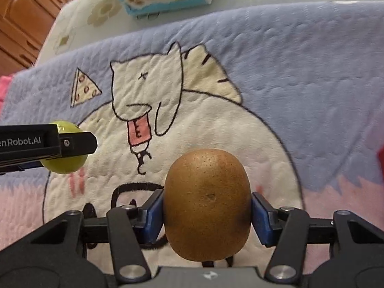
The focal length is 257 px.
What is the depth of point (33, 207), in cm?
25.5
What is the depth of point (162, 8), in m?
0.327
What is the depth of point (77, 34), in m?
0.399
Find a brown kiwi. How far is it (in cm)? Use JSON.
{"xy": [206, 204], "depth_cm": 10.8}
